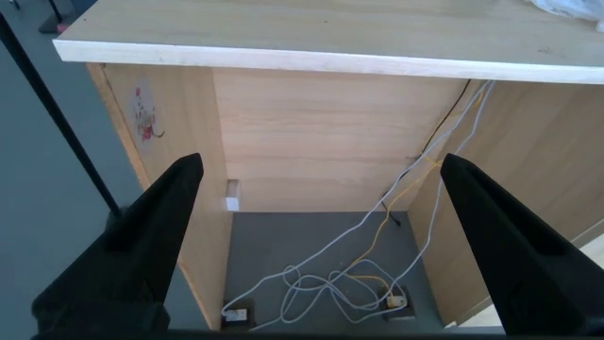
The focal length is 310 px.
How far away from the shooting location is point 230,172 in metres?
1.129

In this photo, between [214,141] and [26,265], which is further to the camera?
[26,265]

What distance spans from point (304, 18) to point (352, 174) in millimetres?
898

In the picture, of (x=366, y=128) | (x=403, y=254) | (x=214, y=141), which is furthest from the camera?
(x=403, y=254)

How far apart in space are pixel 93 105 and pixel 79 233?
0.760 metres

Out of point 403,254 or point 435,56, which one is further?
point 403,254

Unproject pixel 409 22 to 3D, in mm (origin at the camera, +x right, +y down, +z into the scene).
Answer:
(115, -167, 337)

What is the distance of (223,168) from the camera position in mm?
1031

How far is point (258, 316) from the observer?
3.548ft

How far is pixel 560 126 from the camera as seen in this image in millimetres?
687

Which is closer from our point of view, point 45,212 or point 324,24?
point 324,24

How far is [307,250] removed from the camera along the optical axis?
1.235 meters

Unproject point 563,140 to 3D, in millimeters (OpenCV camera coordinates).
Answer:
(565, -81, 677)

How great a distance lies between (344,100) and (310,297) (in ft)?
2.286

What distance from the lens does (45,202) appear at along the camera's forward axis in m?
1.304

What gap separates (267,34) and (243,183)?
927 millimetres

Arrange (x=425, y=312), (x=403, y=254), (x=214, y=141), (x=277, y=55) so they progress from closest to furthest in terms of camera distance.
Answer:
(x=277, y=55), (x=214, y=141), (x=425, y=312), (x=403, y=254)

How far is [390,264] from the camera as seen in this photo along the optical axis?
1.227 meters

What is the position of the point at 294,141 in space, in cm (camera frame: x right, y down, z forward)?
(-2.4, -11.9, 104.1)

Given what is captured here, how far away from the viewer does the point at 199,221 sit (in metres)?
0.719

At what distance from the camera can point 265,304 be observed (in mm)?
1106

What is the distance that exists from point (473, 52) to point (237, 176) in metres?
0.951

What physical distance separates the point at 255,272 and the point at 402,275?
0.559 metres
